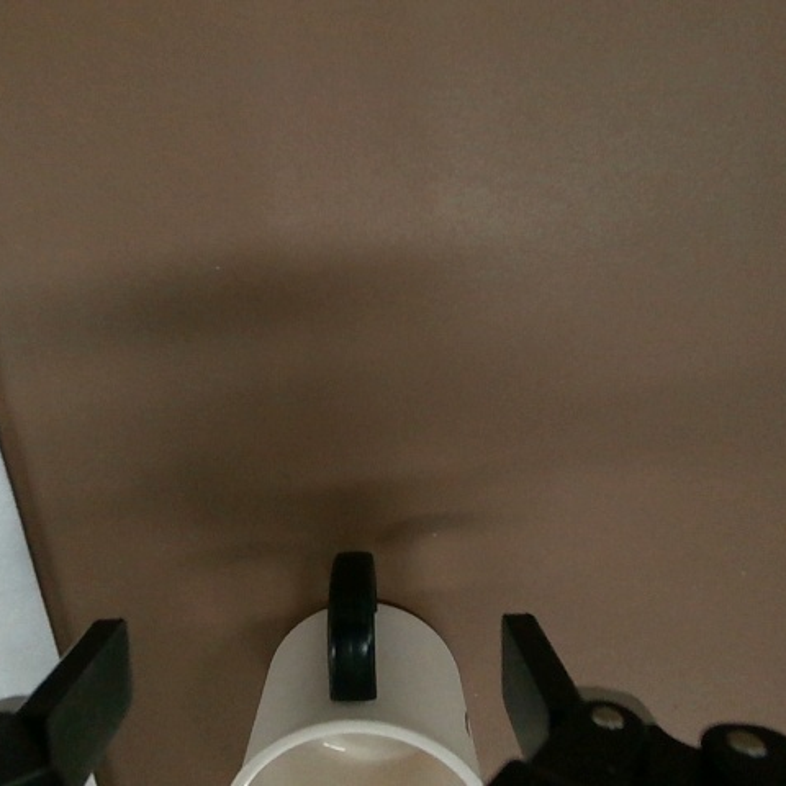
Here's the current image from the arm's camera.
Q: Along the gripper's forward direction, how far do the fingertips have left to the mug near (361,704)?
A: The mug near (361,704): 4.9 centimeters.
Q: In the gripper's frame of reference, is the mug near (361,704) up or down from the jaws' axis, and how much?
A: Shift 5.4 centimeters down.
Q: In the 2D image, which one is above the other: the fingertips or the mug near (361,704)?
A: In the 2D image, the fingertips are above the mug near (361,704).
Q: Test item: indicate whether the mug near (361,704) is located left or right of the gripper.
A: The mug near (361,704)? right.
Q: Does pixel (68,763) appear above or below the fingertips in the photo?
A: Pixel (68,763) appears below the fingertips in the photo.
